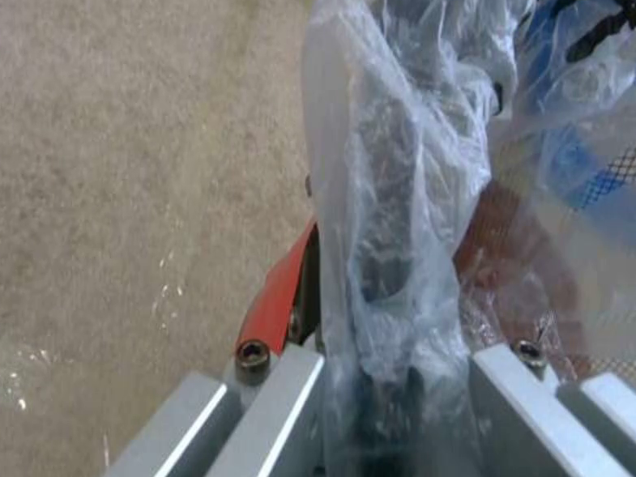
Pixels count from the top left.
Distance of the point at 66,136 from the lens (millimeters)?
~451 mm

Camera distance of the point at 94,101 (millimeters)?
~484 mm

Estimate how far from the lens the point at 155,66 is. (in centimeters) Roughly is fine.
~55 cm

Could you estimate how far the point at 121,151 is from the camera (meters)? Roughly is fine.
~0.48 m

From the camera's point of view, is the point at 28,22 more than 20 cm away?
yes

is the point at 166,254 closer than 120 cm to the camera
yes

